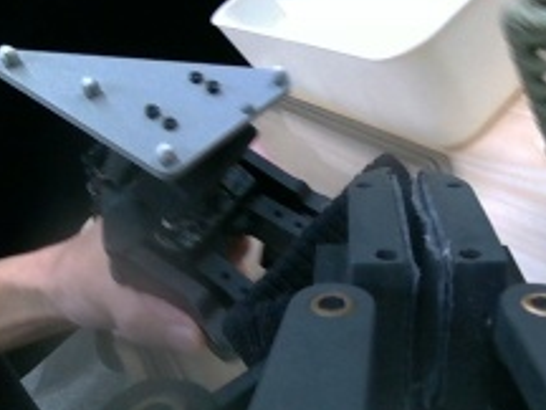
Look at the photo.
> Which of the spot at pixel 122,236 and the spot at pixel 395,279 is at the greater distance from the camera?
the spot at pixel 122,236
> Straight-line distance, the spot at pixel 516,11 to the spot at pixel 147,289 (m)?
about 0.165 metres
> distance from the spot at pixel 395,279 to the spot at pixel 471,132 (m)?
about 0.247 metres
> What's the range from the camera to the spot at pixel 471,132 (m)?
about 0.297 metres
